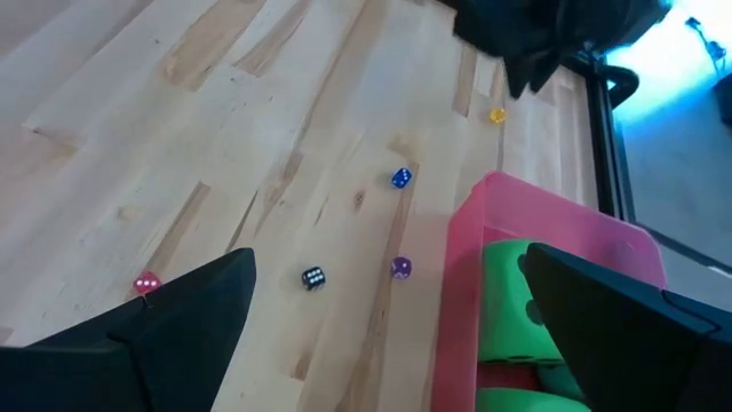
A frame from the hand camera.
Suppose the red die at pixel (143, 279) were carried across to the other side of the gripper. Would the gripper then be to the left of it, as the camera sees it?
Yes.
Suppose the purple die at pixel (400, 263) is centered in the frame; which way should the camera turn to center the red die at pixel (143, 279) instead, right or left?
Left.
